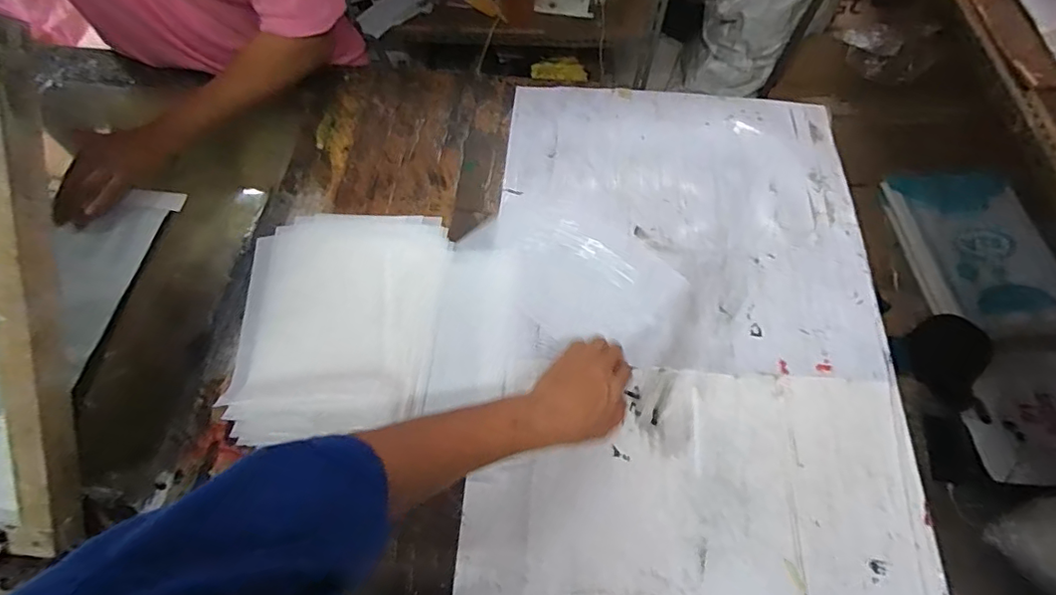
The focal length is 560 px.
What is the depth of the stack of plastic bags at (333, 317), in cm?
66.3
